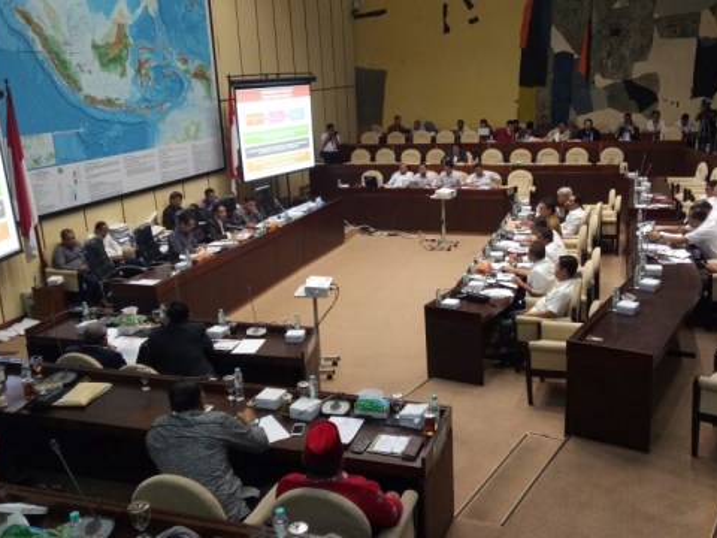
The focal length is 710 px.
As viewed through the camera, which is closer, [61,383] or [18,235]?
[61,383]

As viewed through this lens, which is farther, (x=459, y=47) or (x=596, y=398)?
(x=459, y=47)

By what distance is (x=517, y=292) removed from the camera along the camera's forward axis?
6.78 metres

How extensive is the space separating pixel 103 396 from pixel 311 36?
39.9 feet

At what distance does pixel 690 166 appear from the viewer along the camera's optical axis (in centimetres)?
1315

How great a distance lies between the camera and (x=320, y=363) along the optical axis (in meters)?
6.27

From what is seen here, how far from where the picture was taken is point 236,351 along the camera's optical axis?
5.36 meters

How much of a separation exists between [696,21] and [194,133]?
1110 centimetres

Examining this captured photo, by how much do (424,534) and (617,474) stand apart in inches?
65.2

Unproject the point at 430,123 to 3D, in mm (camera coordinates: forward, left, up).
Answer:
(17703, -1812, 3634)

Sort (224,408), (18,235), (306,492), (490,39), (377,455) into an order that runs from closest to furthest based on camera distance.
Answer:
(306,492), (377,455), (224,408), (18,235), (490,39)

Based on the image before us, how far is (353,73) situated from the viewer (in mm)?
17617

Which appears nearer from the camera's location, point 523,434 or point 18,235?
point 523,434

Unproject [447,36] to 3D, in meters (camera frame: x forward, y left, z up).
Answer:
(17.25, -2.17, 5.65)

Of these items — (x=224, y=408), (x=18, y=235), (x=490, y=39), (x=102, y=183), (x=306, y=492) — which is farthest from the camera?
(x=490, y=39)

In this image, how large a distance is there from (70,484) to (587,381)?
11.4ft

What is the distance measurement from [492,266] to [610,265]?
121 inches

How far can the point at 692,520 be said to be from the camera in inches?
159

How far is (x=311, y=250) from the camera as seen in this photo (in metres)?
10.6

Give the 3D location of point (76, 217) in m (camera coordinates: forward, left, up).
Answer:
(9.13, 3.54, 0.65)

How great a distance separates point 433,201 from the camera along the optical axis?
39.5 ft

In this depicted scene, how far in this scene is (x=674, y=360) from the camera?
20.4 feet

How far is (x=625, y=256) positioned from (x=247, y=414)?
731 cm
